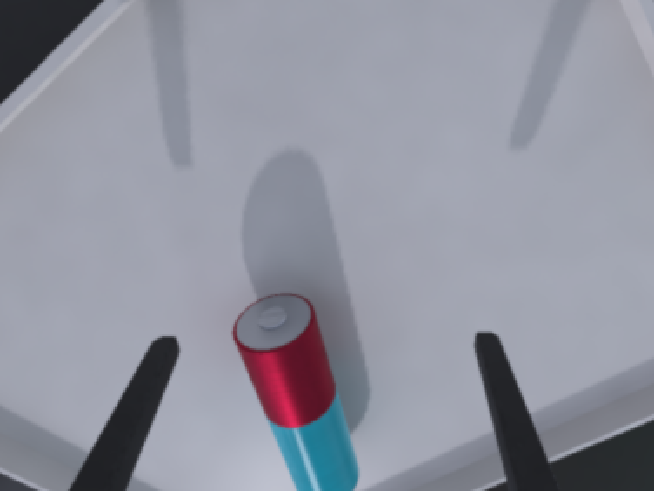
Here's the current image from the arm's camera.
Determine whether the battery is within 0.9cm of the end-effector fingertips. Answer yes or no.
no
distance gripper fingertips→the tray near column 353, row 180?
3.8cm
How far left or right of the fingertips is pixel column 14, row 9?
5.9cm to the left
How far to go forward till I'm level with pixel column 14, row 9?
2.1cm
